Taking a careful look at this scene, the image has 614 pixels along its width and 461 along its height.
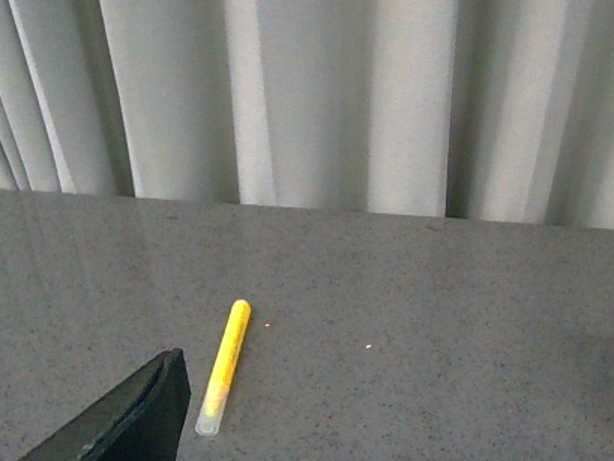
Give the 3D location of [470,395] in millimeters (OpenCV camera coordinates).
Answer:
(120, 121, 426)

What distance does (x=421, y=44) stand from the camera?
560 millimetres

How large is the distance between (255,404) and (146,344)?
4.42 inches

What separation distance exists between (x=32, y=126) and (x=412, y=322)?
456 mm

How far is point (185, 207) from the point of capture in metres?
0.684

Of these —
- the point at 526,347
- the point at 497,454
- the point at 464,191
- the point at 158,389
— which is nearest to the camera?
the point at 158,389

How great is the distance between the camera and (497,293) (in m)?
0.534

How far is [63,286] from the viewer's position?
0.558 m

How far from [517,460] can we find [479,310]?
0.531 ft

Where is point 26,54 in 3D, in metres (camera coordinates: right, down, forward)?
(-0.271, -0.170, 0.615)

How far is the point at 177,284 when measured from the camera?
55.6cm

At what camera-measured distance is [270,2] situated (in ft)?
1.835

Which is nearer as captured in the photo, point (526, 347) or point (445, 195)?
point (526, 347)

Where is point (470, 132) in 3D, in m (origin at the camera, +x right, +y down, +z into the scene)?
(0.177, -0.106, 0.638)

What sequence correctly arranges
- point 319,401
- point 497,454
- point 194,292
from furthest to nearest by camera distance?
1. point 194,292
2. point 319,401
3. point 497,454

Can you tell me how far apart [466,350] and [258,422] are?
174mm

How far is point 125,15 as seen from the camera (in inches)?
23.01

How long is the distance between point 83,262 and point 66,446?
0.546 meters

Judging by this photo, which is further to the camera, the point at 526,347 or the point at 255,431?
the point at 526,347

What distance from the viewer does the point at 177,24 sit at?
61.0cm

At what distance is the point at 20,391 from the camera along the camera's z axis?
445 millimetres

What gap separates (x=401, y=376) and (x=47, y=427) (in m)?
0.247

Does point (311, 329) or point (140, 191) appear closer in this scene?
point (311, 329)
